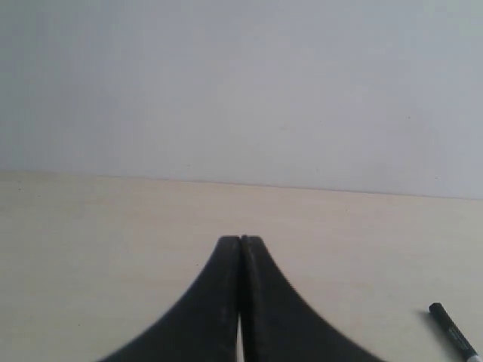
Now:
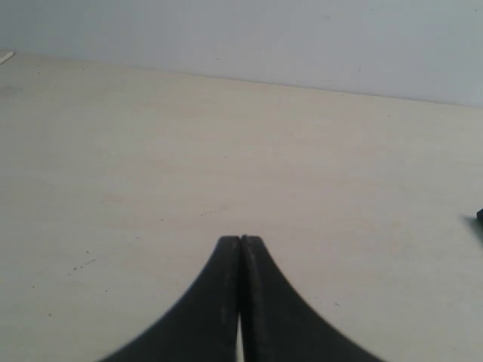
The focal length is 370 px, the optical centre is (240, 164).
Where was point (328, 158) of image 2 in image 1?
[295, 259]
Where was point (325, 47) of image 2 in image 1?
[286, 152]
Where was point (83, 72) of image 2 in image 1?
[65, 185]
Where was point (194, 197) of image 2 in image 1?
hidden
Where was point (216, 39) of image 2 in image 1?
[189, 149]
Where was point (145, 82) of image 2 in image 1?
[123, 191]
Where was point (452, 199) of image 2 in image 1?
[408, 294]
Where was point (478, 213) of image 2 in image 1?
[430, 306]
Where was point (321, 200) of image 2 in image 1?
hidden
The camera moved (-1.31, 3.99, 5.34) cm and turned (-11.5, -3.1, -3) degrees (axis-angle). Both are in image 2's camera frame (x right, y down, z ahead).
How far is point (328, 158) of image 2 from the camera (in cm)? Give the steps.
Same point in image 1: (295, 259)
Lens distortion: small
Corrected for the turn = (295, 259) rotated by (11.5, 3.1, 3) degrees = (311, 186)
Parallax in y = 186 - 158 = 28 px
Pixels from centre = 186 - 164 = 22 px
Depth = (focal length * move down - pixels from centre * move ahead) / parallax = (370 * 3.99 - 22 * 5.34) / 28 = (1476.3 - 117.48) / 28 = 1358.82 / 28 = 48.5 cm
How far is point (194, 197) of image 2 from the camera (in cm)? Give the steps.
Same point in image 1: hidden, so can't triangulate
Estimated depth ≈ 39.6 cm
